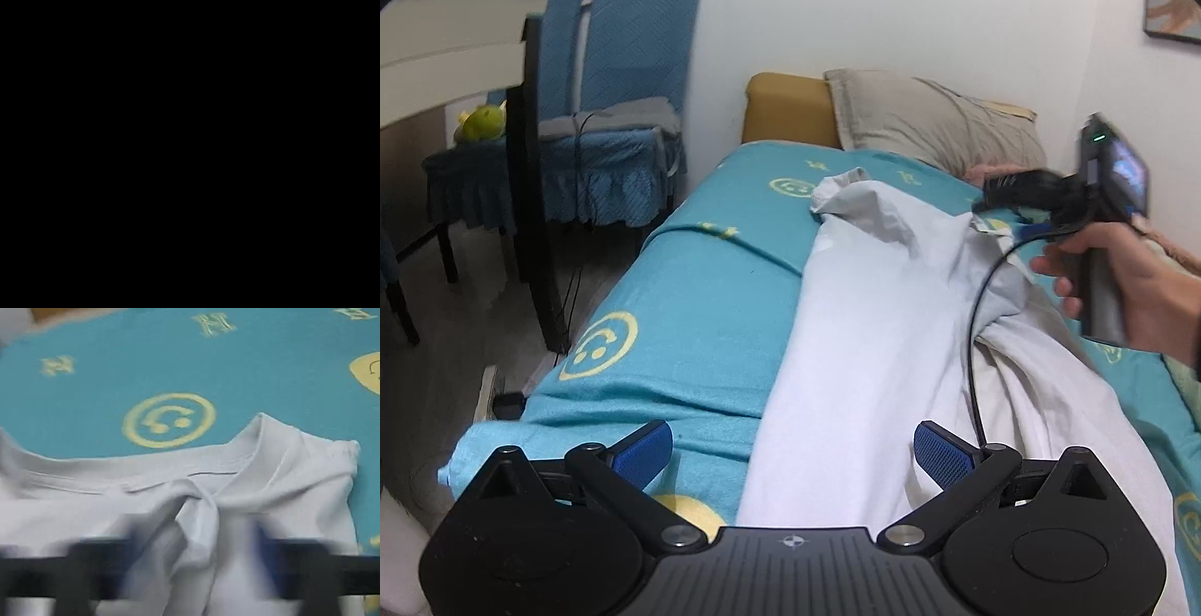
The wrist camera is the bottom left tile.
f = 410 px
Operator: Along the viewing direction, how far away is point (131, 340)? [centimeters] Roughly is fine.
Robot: 48 cm
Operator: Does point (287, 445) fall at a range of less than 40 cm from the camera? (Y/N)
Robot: Y
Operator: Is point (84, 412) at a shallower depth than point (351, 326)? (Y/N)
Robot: Y
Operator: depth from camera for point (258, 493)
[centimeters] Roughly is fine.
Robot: 19 cm
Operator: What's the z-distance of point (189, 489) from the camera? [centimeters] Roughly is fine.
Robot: 18 cm
